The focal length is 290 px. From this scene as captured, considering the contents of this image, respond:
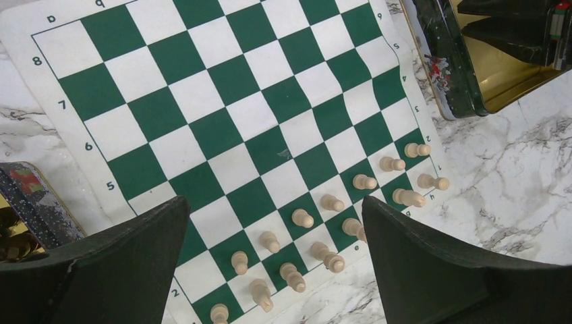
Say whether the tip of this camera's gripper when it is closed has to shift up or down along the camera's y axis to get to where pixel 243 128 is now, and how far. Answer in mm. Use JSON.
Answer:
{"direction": "up", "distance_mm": 53}

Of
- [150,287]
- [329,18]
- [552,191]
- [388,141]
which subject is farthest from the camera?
[552,191]

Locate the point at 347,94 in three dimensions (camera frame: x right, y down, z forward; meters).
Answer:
(0.059, -0.072, 0.296)

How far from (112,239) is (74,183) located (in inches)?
7.58

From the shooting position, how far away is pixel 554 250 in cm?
40.2

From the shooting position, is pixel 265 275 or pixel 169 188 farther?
pixel 265 275

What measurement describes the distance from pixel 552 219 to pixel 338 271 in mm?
352

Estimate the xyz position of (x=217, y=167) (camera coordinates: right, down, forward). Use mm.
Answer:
(-65, 1, 266)

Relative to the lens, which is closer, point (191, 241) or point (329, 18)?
point (191, 241)

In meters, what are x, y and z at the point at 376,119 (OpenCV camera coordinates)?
(0.094, -0.049, 0.313)

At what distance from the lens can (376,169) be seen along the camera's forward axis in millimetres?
315

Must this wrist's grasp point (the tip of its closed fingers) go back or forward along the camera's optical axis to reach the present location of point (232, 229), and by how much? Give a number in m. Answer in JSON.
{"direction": "forward", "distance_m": 0.125}

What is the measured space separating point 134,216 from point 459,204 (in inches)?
13.91

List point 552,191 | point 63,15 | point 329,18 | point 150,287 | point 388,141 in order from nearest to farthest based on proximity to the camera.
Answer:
point 150,287 → point 63,15 → point 329,18 → point 388,141 → point 552,191

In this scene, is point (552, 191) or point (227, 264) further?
point (552, 191)

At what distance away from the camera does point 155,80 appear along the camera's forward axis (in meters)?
0.251

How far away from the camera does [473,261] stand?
0.221 feet

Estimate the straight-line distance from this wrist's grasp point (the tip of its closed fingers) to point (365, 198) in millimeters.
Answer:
53

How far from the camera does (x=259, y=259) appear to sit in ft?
0.928

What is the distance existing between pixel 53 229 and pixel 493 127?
0.460m

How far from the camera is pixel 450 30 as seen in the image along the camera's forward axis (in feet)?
0.921

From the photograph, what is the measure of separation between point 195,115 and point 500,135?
1.203ft

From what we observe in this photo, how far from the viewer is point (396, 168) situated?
296mm

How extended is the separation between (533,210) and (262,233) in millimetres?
370

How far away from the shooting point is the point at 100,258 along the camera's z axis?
3.07 inches

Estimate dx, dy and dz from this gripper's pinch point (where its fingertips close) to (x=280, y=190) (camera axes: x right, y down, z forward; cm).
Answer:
(0.0, 0.6, 13.7)

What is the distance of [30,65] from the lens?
8.89 inches
